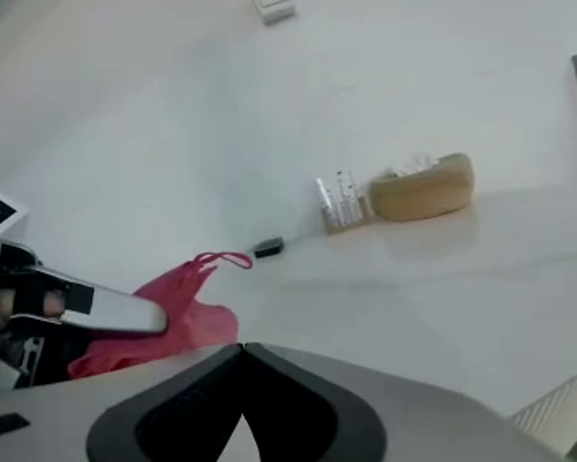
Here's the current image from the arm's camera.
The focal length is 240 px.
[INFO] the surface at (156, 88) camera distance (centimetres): 52.6
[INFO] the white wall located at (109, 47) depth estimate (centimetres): 48.4
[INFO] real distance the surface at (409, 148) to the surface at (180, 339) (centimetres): 62.3
